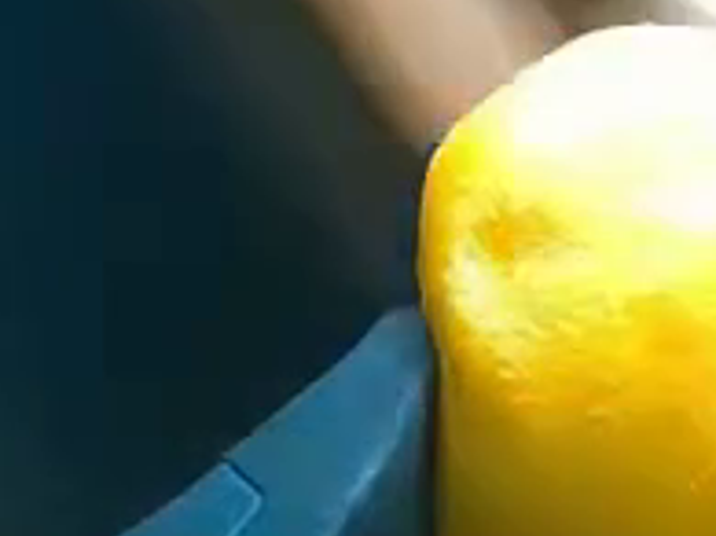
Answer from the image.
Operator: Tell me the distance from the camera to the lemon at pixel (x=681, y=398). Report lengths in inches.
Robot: ~3.3 inches
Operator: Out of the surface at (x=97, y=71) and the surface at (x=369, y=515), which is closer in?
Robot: The surface at (x=369, y=515)
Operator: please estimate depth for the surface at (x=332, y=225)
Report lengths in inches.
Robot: ~10.0 inches
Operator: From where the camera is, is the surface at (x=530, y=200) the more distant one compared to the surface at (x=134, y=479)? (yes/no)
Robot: No
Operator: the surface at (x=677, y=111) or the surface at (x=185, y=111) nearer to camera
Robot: The surface at (x=677, y=111)
